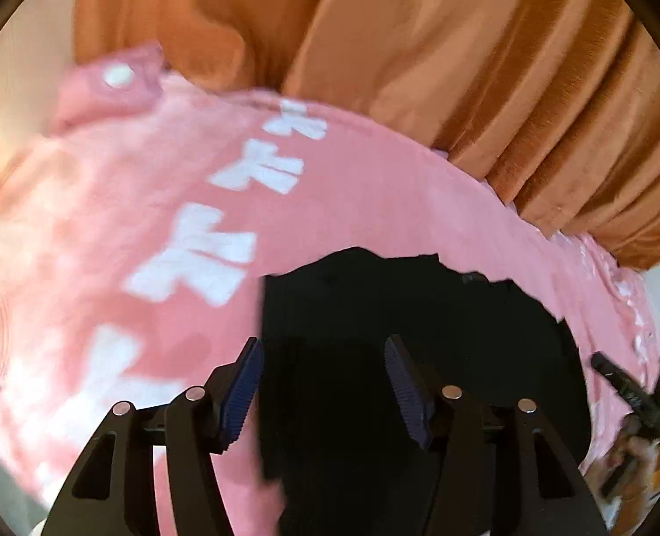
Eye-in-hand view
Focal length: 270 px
Operator: Which is further into the scene, pixel column 141, row 352 or pixel column 402, row 111?
Robot: Pixel column 402, row 111.
Operator: Locate a pink blanket and estimate the distance from the camera (cm). Don't guess: give "n/a" if it isn't shown.
Robot: column 105, row 205, 20.2 centimeters
Operator: What distance separates the curtain at column 477, row 96 from the camera? Don't guess: give "n/a" if it isn't shown.
Robot: Around 33.9 centimeters.
Operator: Estimate depth: pixel column 270, row 376.
Robot: Around 17.4 centimeters.
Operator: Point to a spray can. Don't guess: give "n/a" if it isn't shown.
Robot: n/a
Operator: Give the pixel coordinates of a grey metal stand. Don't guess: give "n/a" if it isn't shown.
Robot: n/a
